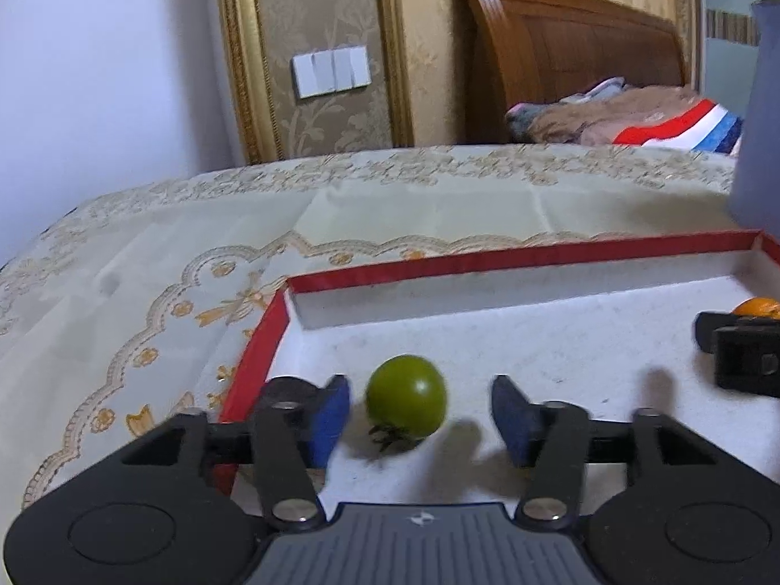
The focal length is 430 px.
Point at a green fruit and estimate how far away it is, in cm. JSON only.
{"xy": [404, 392], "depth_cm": 15.6}
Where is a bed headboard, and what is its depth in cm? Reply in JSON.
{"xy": [546, 44], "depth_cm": 111.4}
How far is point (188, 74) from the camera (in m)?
0.686
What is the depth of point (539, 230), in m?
0.320
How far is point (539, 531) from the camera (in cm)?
5.6
